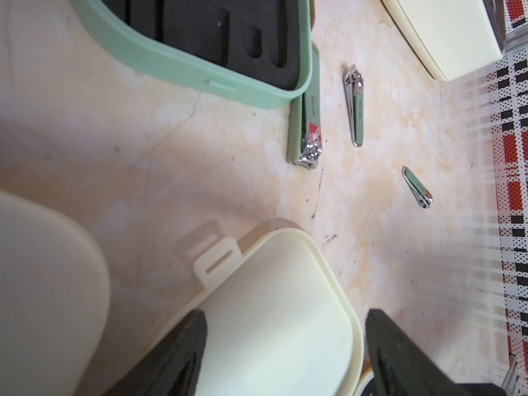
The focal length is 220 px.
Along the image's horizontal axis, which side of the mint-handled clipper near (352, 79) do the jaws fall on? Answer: Left
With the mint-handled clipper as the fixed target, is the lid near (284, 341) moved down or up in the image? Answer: Up
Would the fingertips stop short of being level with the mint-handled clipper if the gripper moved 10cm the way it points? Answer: Yes
